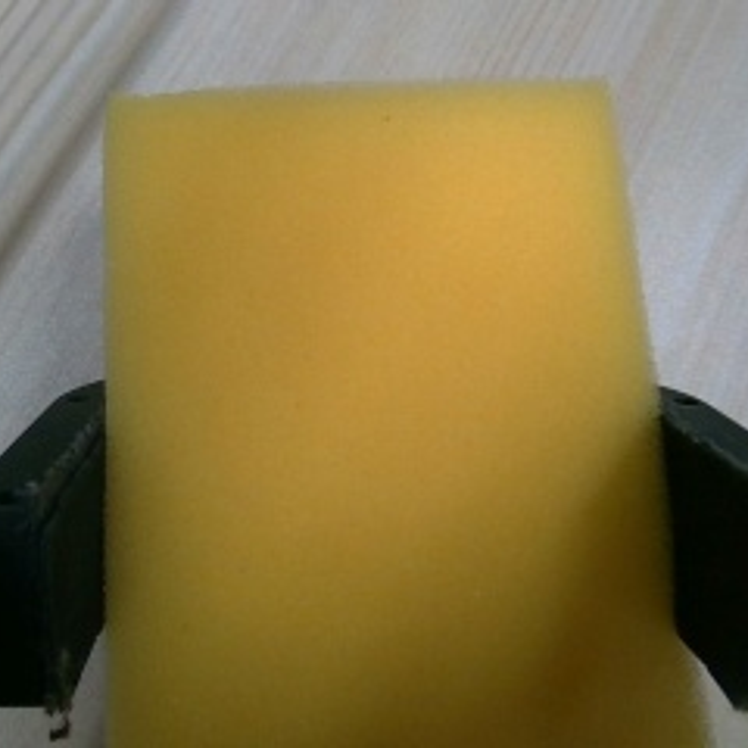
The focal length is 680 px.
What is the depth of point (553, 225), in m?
0.083
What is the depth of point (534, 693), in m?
0.075
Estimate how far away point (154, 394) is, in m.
0.078
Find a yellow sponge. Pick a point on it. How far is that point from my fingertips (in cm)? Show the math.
Where the fingertips would meet: pixel (369, 419), depth ≈ 11.4 cm
Yellow sponge: pixel (375, 422), depth ≈ 7.8 cm
Forward = object depth − fingertip depth = 7.8 − 11.4 = -3.6 cm
Right of the fingertips ≈ -0.2 cm
Down from the fingertips ≈ -0.2 cm
Total distance = √(forward² + right² + down²) = √((-3.6)² + (-0.2)² + (-0.2)²) = 3.6 cm
